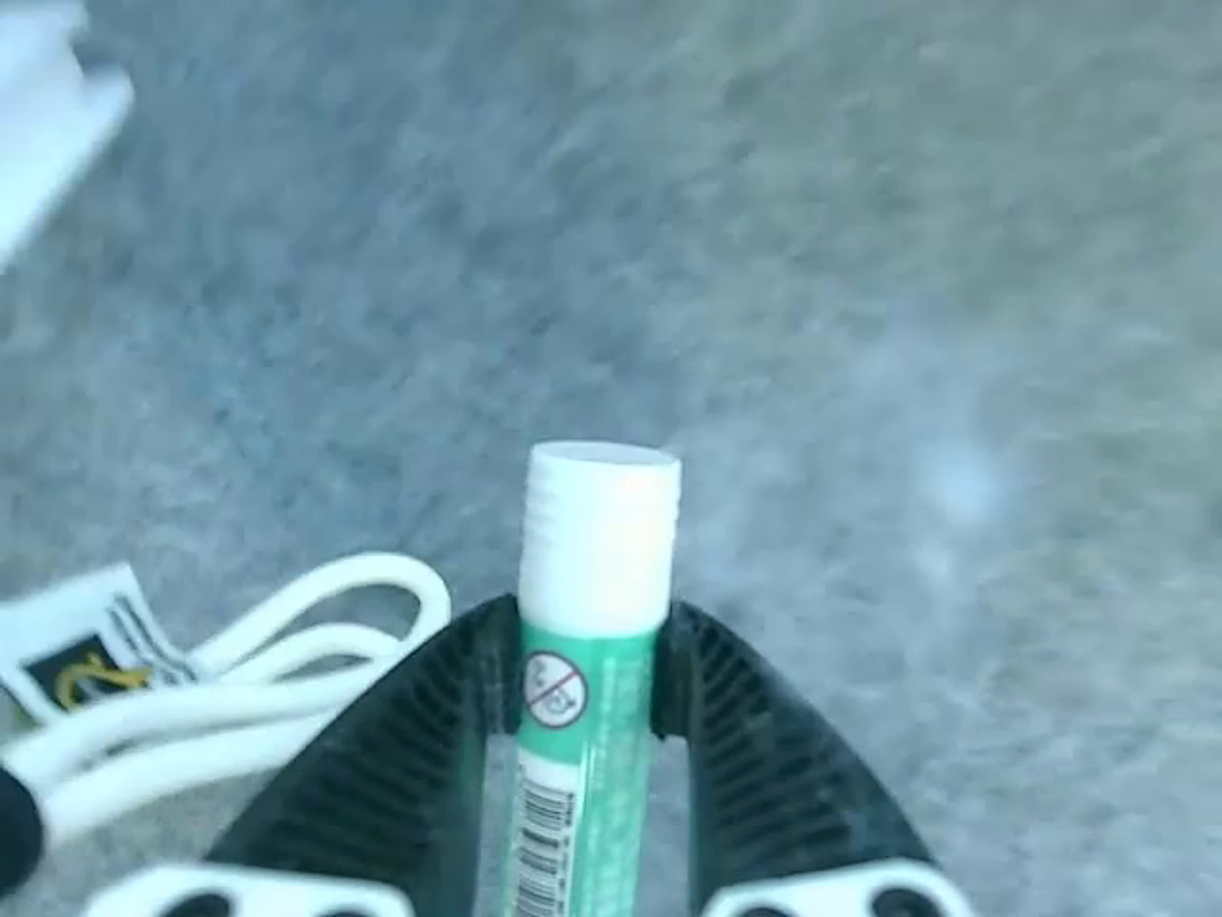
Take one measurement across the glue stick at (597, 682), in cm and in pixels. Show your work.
Actual size ≈ 1.8 cm
Opposite edges: (524, 676), (649, 687)
Apparent size = √((649 − 524)² + (687 − 676)²) = 125 px
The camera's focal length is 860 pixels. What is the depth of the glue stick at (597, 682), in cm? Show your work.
Depth = focal length × actual size ÷ apparent size = 860 × 1.8 ÷ 125 = 12.4 cm
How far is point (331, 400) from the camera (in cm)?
18.4
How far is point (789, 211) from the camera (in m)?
0.175
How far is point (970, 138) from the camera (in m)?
0.171
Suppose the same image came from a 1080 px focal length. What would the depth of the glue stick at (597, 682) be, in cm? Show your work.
Depth = focal length × actual size ÷ apparent size = 1080 × 1.8 ÷ 125 = 15.6 cm
